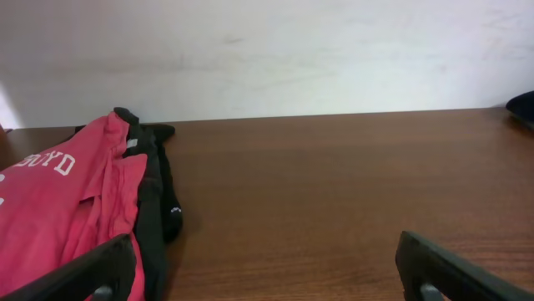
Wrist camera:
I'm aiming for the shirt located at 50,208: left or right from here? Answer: Should be left.
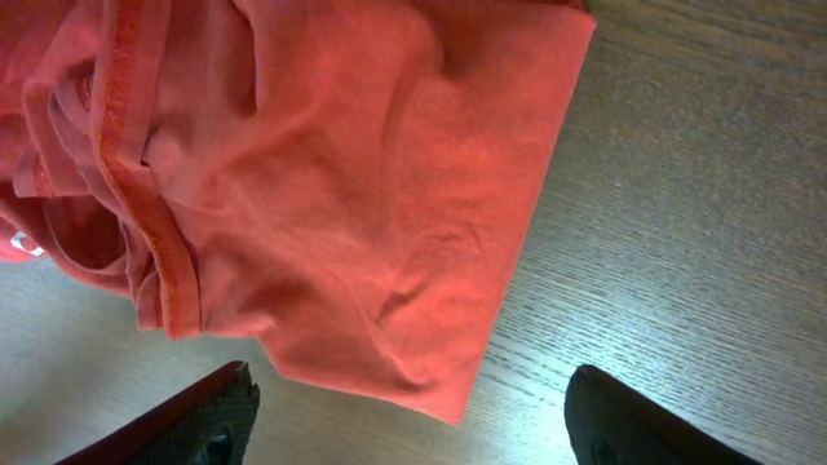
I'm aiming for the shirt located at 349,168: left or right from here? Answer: Should be left.
